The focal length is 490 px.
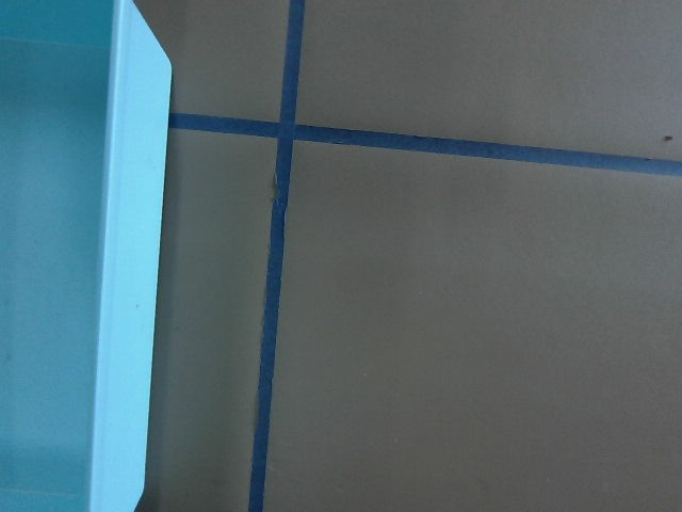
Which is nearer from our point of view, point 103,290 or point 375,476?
point 103,290

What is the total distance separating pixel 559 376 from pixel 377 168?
19.6 cm

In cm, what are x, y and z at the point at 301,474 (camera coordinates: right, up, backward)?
(-2.9, -15.5, -34.8)

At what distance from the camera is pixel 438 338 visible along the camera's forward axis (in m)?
0.34

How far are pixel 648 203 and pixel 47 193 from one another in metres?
0.41

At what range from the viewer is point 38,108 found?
321mm

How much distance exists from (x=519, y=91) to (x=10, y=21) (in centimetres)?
32.5

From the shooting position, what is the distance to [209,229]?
13.13 inches

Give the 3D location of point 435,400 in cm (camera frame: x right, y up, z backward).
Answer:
(6.6, -10.3, -34.8)

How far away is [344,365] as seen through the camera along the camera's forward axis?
34.4cm

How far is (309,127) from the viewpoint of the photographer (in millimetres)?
331

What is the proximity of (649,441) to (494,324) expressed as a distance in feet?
0.47

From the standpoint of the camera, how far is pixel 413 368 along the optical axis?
346 mm

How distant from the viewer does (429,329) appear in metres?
0.34

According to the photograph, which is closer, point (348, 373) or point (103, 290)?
point (103, 290)

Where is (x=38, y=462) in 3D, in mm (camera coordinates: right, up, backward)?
(-209, -143, -338)

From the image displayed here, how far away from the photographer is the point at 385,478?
35.1 cm

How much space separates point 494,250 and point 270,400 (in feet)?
0.62

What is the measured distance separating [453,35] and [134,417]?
31.9 centimetres

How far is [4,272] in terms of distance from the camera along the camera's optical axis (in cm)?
32.7

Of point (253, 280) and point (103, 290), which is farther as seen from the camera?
point (253, 280)
